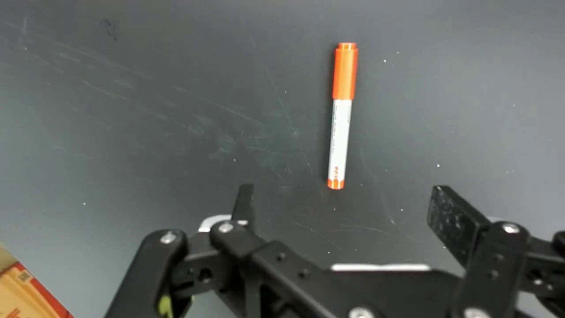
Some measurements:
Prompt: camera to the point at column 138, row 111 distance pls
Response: The distance between the lens and the point at column 138, row 111 is 328 mm.

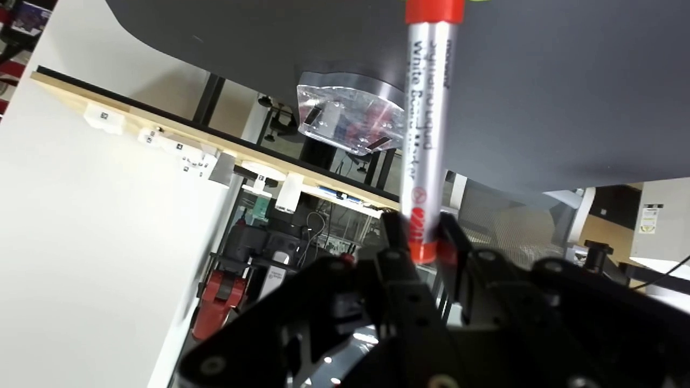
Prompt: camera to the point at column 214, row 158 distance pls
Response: The distance between the lens and the point at column 214, row 158 is 1594 mm.

